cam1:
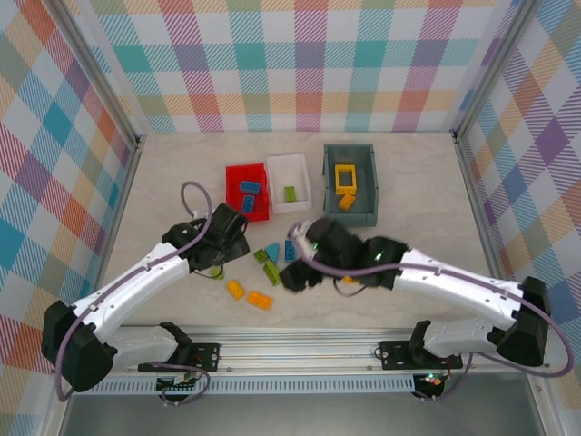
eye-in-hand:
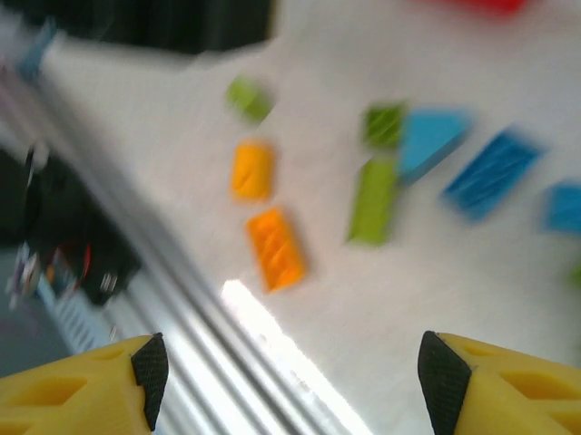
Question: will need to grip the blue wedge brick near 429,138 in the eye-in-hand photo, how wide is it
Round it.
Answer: 5 centimeters

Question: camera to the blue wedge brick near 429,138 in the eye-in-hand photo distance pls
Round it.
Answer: 25 centimeters

